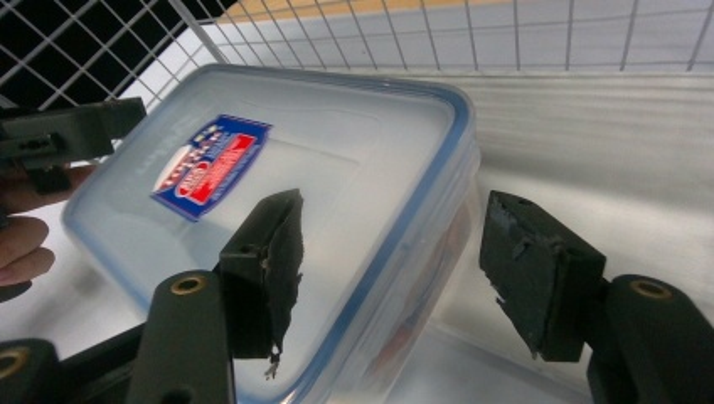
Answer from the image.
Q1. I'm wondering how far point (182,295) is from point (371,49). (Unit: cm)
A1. roughly 27.8cm

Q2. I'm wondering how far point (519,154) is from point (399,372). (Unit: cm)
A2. roughly 12.0cm

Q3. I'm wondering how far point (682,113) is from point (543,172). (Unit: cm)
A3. roughly 6.4cm

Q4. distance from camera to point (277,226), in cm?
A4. Roughly 7.9cm from the viewpoint.

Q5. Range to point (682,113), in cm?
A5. I'd estimate 16.2cm.

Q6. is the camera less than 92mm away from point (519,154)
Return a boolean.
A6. false

